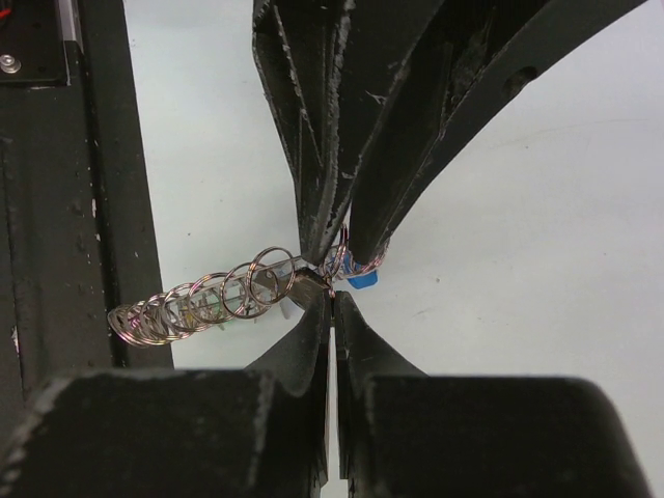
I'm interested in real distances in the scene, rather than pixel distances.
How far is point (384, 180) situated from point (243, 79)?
1.028 ft

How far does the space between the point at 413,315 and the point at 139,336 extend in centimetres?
26.5

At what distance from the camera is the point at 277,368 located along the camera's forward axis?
78 mm

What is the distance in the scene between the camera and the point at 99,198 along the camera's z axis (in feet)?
1.101

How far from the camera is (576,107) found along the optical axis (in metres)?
0.492

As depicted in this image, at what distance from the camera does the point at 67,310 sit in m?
0.311

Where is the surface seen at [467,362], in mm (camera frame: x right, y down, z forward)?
(128, 109, 395)

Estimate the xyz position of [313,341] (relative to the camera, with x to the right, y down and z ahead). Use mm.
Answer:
(-5, 21, 93)

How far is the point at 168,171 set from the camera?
35.4 cm

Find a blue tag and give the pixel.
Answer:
(364, 279)

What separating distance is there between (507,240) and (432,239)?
0.295 feet

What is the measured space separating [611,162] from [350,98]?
1.715 feet

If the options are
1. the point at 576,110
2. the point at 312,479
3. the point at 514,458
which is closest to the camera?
the point at 514,458

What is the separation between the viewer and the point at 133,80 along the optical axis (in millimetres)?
363

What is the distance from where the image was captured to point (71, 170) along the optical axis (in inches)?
12.95

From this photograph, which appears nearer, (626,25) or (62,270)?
(62,270)

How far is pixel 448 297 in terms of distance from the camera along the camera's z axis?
0.403 m

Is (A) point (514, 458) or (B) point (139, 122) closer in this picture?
(A) point (514, 458)
